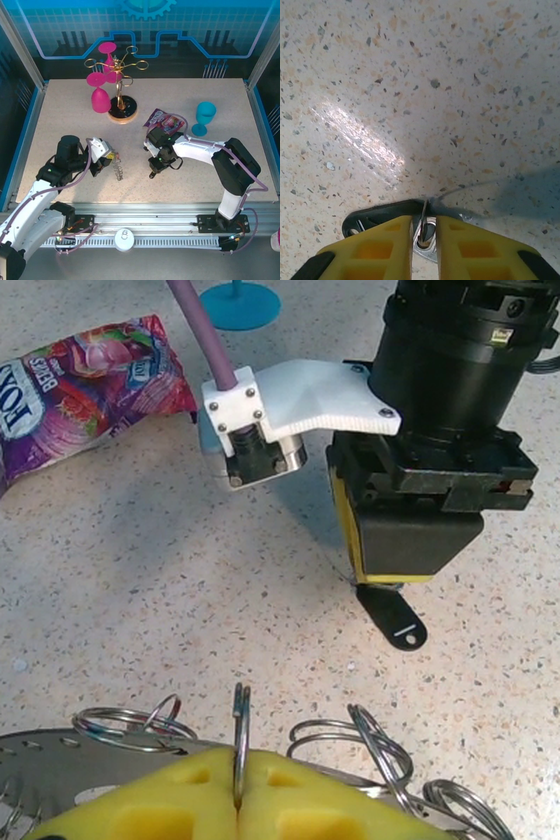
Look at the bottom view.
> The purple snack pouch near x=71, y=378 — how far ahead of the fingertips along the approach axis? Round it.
~31 cm.
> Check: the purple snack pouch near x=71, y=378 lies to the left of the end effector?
Yes.
